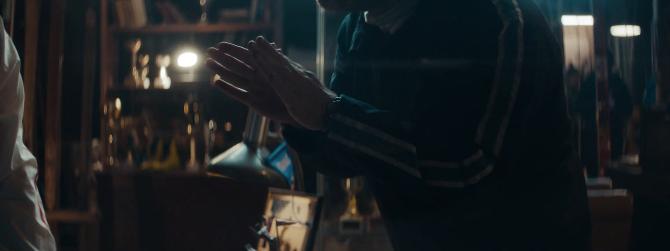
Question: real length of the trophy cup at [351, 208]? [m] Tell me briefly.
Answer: It measures roughly 0.27 metres.

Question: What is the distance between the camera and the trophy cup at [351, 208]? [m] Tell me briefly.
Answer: Approximately 2.81 metres.

